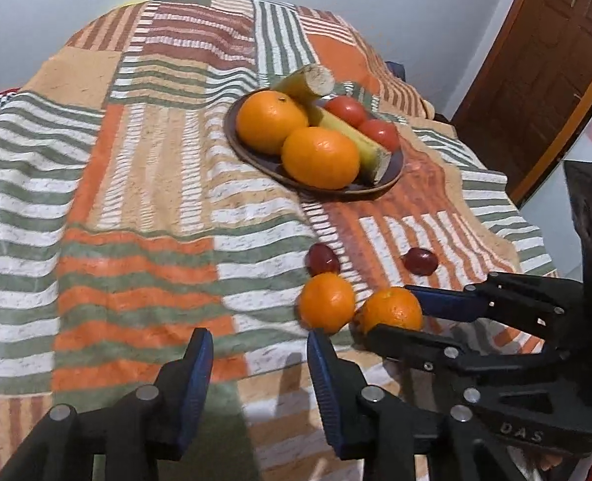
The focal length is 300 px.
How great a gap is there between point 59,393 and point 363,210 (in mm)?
253

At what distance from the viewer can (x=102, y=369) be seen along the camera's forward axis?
120 millimetres

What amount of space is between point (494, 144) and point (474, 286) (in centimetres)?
214.7

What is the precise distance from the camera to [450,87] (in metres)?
1.852

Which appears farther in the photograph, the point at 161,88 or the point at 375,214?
the point at 161,88

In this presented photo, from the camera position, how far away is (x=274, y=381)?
14.5cm

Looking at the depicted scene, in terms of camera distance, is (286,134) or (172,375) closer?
(172,375)

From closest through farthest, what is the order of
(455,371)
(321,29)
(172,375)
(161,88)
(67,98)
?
(172,375) < (455,371) < (67,98) < (161,88) < (321,29)

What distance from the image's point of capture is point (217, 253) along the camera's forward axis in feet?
0.654

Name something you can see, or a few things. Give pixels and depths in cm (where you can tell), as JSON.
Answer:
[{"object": "wooden door", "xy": [556, 66]}, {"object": "loose mandarin", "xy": [327, 301], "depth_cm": 16.2}, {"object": "tablecloth", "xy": [65, 238], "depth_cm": 16.1}, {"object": "held mandarin", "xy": [391, 315], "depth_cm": 15.6}]

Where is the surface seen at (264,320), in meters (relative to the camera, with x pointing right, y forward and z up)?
(-0.018, 0.170, -0.046)

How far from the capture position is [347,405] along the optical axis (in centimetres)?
7.3

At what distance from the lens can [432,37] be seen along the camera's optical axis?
1.417m

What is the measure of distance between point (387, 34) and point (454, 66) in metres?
0.713

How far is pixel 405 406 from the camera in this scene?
70 mm

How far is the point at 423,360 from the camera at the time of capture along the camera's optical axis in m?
0.128

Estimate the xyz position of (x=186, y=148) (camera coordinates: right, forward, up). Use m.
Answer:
(-0.103, 0.269, 0.090)
